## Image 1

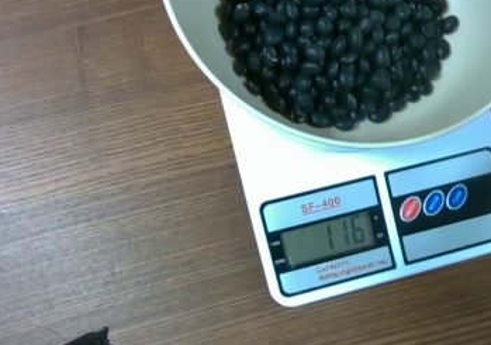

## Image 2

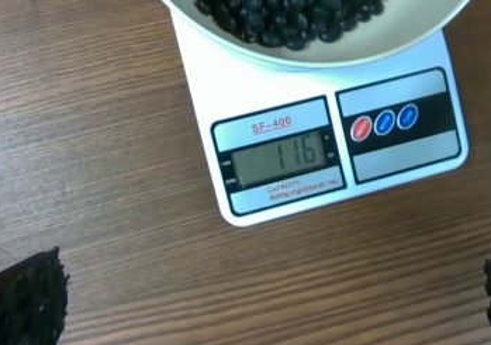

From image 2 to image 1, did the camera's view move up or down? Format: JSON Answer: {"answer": "up"}
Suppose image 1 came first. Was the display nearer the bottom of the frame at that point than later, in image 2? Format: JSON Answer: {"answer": "yes"}
